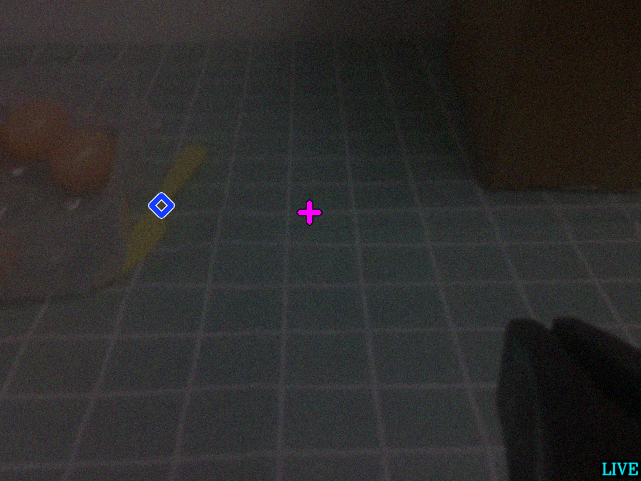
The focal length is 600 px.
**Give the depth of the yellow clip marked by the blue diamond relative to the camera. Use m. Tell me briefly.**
Depth: 0.435 metres.

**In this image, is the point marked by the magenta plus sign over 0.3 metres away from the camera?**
Yes.

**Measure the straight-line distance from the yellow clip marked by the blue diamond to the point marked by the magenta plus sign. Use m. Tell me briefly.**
Around 0.106 metres, point to point.

